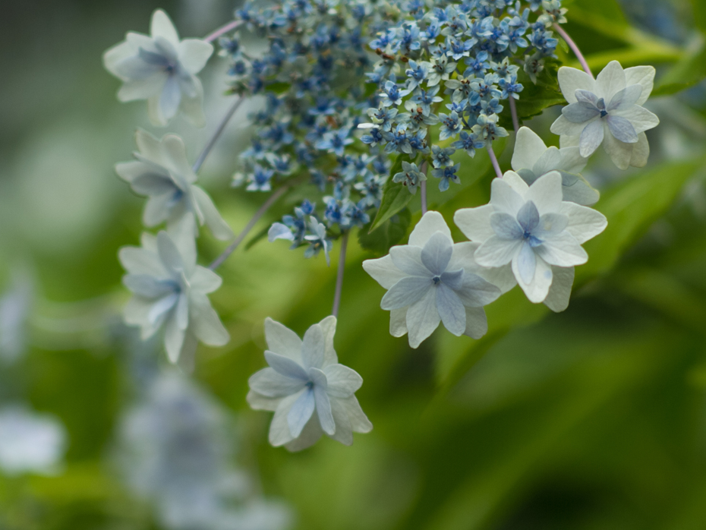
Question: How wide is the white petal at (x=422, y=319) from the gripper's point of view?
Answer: 0.009 meters.

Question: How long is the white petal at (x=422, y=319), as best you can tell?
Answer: 0.017 meters.

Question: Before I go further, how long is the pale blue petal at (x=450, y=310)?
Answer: 0.014 meters.

